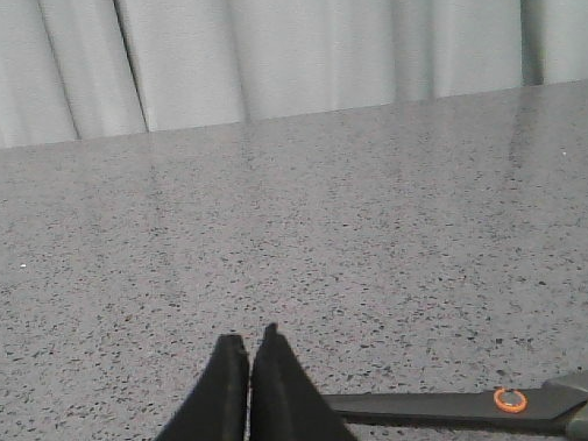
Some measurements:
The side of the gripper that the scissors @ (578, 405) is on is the right.
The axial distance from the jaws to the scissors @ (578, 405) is 0.063 m.
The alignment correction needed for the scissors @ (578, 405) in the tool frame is 0.113 m to the right and 0.059 m down.
